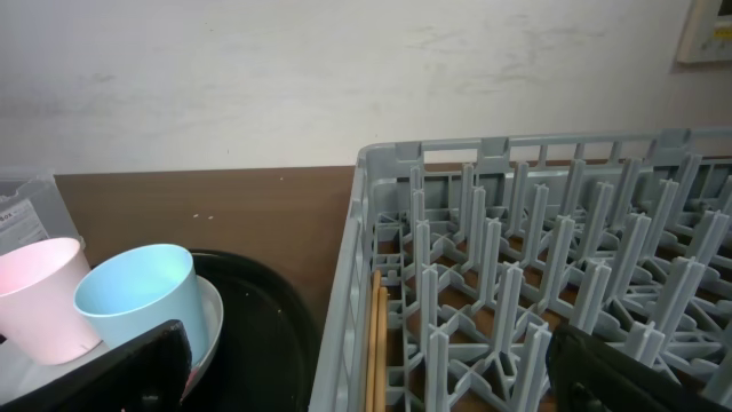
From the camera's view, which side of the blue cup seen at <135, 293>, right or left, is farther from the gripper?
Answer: left
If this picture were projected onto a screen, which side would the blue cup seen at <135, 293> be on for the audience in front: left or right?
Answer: left
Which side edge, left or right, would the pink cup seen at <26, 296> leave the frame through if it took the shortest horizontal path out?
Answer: left
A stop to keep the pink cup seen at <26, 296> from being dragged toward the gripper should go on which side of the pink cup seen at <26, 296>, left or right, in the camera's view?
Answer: right
